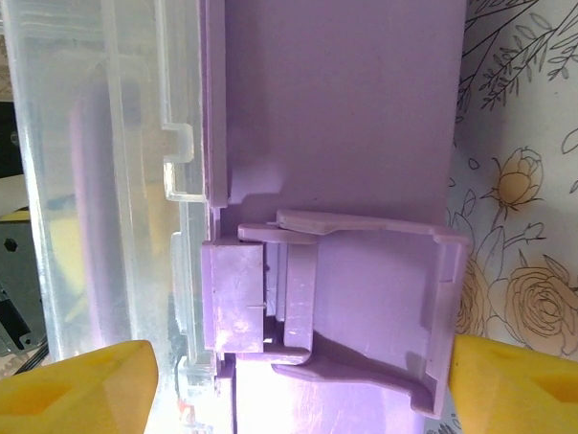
**Depth estimate for the point at (x=260, y=193), please. (in cm) Roughly is fine. Number only.**
9

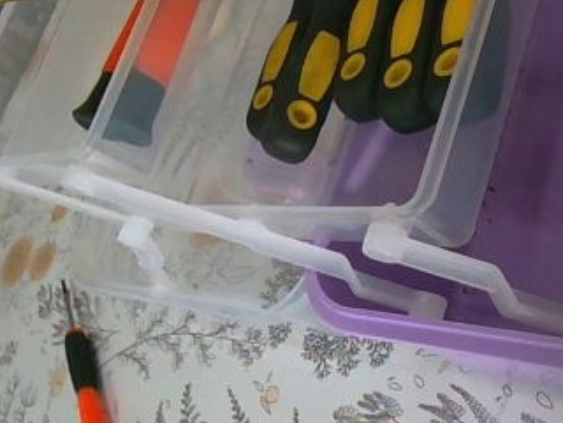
**Depth estimate for the point at (x=109, y=406), please. (in cm) Roughly is fine. Number only.**
36

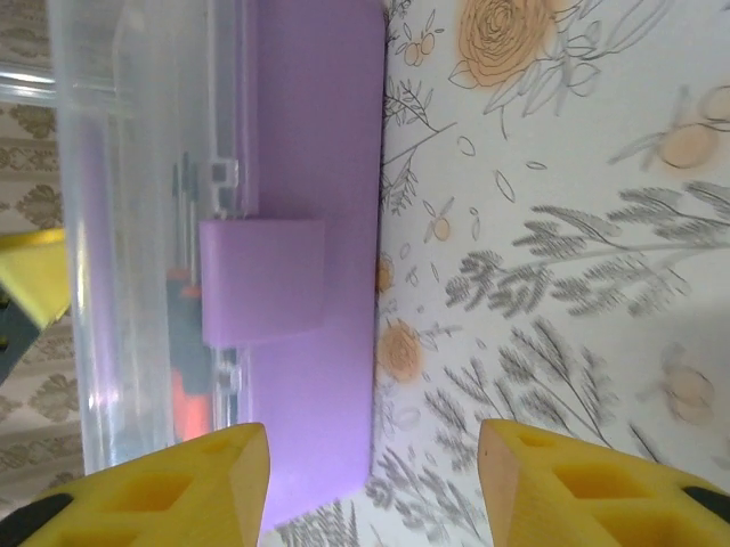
**Depth estimate for the point at (x=215, y=480), please. (in cm) Roughly is fine. Number only.**
7

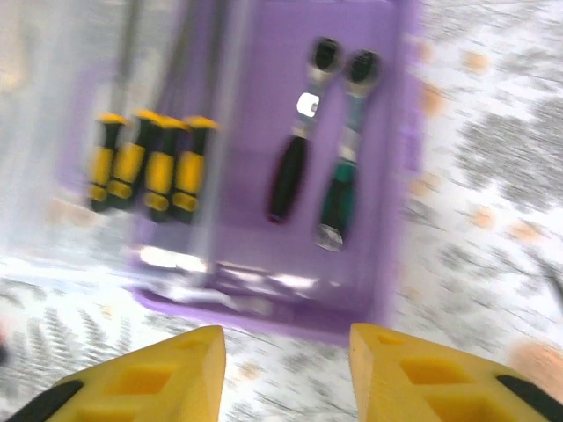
**Depth estimate for the point at (x=87, y=317), please. (in cm) Roughly is fine. Number only.**
28

